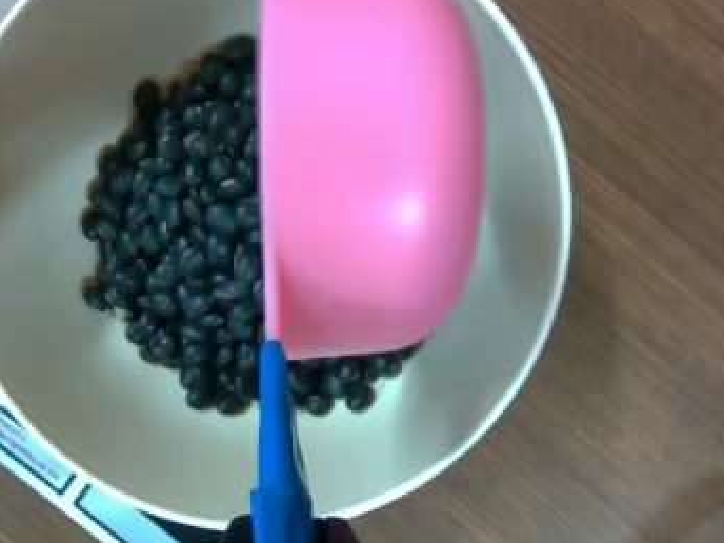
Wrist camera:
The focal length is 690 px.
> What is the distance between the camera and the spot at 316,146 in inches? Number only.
4.4
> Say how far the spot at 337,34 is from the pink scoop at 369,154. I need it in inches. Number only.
0.8
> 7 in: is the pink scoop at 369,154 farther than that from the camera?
no
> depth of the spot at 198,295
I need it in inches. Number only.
8.7
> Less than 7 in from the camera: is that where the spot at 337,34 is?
yes
